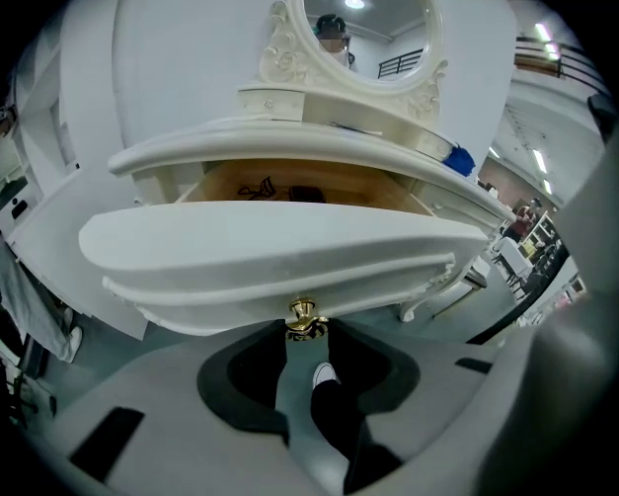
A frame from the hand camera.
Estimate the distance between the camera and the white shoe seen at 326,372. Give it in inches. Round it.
20 in
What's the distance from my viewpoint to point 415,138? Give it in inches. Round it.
15 in
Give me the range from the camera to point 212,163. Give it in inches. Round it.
7 in
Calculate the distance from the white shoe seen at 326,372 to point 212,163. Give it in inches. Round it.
30 in
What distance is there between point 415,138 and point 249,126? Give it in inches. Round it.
22 in
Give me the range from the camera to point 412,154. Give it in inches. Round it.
6 in
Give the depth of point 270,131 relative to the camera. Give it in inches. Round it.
5 in
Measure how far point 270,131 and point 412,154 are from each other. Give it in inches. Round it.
7 in
